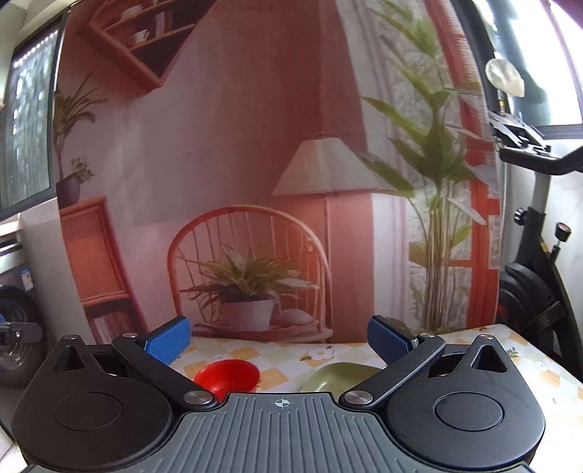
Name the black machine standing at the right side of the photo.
An exercise bike.
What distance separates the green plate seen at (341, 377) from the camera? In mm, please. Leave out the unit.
445
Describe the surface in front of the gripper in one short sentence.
It is a table with a pale cloth patterned in yellow and white.
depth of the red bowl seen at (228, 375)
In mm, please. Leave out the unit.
469
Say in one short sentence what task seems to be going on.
The gripper seems to be approaching the dishes on the table, perhaps to pick one up.
